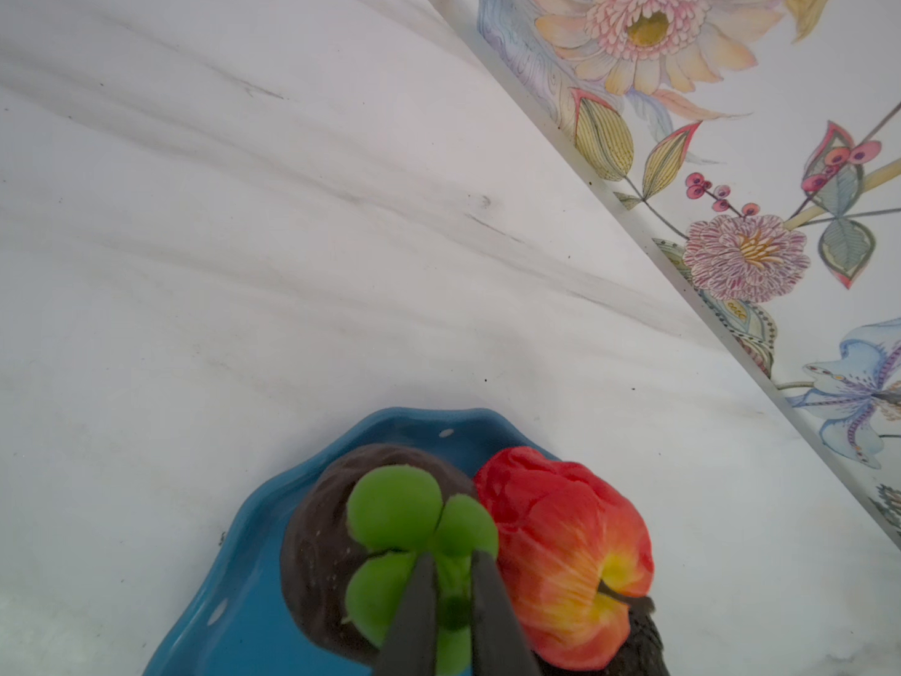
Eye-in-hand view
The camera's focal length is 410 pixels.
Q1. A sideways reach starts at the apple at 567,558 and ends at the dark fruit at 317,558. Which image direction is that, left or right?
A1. Left

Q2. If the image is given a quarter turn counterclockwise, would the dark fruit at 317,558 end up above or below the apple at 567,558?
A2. Below

